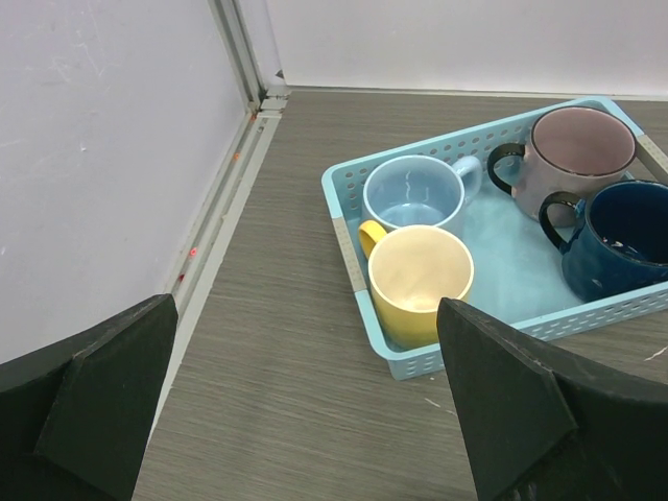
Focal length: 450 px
Q: Relative to the hand, does the light blue mug located at 413,193 fall on the left or right?
A: Right, as far as I can tell.
Q: How much more must the gripper move forward for its fingers to be level with the mauve mug located at 575,151?
A: Around 252 mm to go.
Q: How far apart are the fingertips and the light blue basket located at 601,313?
A: 319 mm in a straight line.
Q: The light blue mug located at 413,193: still ahead of the fingertips after they advance 100 mm in the direction they face?
A: yep
Q: Which is nearer the gripper: the cream-yellow mug located at 419,277, or the navy mug located at 643,235?
A: The cream-yellow mug — that one's closer.
